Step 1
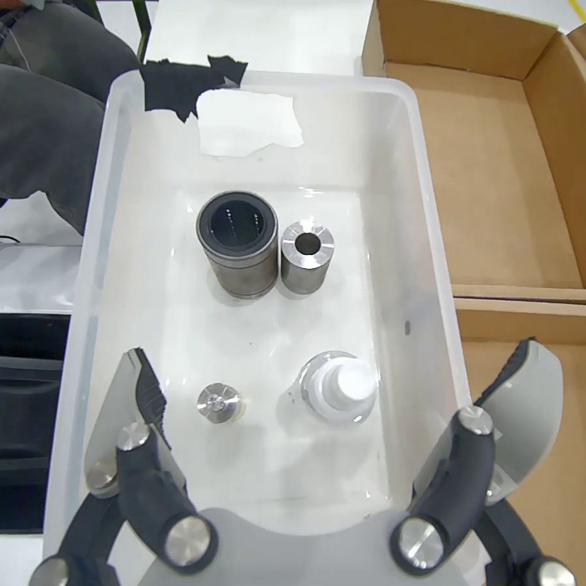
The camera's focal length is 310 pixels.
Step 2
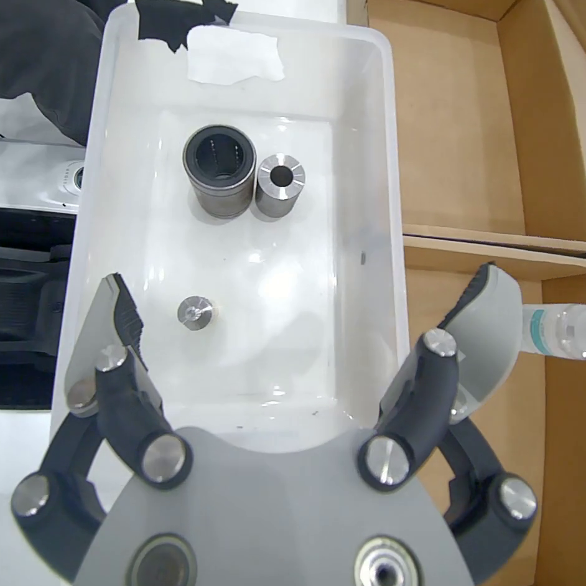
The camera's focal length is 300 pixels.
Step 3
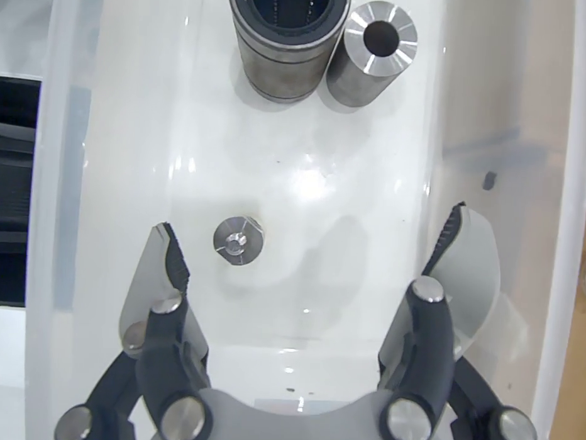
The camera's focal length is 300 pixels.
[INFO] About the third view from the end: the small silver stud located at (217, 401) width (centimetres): 2.6
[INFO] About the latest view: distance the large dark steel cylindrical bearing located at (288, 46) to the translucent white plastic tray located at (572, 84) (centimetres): 11.5
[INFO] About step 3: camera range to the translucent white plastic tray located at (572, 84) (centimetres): 11.0
